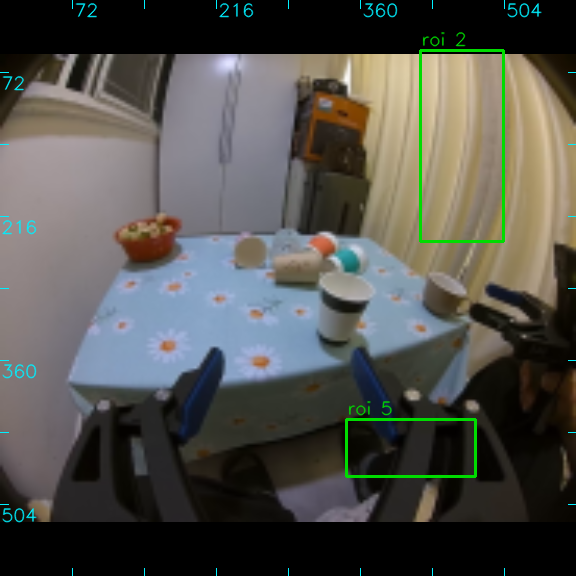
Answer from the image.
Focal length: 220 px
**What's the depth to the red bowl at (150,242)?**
Approximately 41.6 cm

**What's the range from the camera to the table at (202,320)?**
Approximately 33.3 cm

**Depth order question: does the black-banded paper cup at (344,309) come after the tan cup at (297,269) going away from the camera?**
No

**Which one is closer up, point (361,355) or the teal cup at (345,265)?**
Point (361,355)

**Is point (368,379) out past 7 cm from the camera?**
Yes

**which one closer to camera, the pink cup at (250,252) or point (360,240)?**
The pink cup at (250,252)

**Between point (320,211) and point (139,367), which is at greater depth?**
Point (320,211)

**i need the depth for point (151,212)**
Approximately 133.6 cm

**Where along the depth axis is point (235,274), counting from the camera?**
Approximately 46.5 cm

